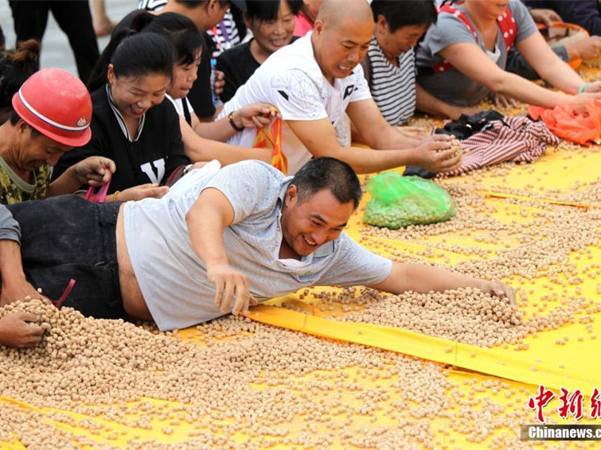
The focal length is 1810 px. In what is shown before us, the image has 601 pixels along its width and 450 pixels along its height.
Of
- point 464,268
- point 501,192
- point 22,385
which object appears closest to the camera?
point 22,385

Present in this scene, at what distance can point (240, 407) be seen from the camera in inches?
222

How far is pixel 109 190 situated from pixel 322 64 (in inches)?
65.2

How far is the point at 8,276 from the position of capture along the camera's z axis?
611 cm

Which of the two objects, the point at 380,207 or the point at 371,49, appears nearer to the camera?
the point at 380,207

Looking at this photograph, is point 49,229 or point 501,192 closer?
point 49,229

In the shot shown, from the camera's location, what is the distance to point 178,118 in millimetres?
8117

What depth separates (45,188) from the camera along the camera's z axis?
7209mm

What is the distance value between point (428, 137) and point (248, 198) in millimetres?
3226

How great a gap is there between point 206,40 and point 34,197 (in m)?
3.73

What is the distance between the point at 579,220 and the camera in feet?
27.9

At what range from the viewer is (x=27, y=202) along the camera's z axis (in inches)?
257

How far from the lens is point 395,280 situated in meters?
6.97

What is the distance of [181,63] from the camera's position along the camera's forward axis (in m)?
8.25

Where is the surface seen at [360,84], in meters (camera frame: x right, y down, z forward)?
(0.32, -0.74, 9.55)

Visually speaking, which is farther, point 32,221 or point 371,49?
point 371,49

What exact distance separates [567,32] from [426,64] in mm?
1960

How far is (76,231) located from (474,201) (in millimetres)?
3199

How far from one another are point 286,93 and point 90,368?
3.06m

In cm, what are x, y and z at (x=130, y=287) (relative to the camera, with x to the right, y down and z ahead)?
(-61, 22, 649)

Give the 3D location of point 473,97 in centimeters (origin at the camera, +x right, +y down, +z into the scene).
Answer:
(115, -85, 1204)

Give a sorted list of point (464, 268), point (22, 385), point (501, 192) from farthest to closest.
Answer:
point (501, 192) > point (464, 268) > point (22, 385)

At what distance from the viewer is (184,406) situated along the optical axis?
567cm
